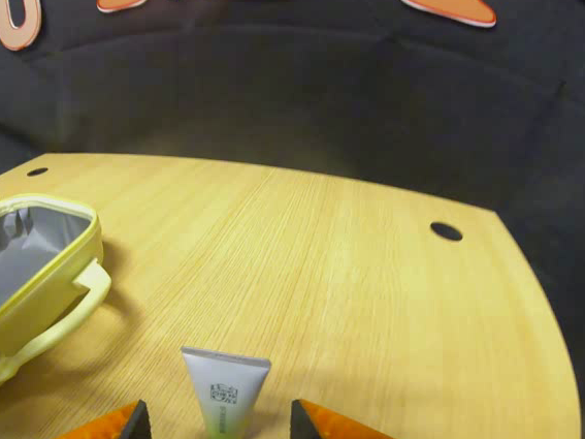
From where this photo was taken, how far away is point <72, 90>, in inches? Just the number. 22.8
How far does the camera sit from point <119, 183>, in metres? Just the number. 0.545
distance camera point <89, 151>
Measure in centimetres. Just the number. 69.1
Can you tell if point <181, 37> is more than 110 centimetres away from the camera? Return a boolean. False
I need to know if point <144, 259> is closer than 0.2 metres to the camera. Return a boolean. False
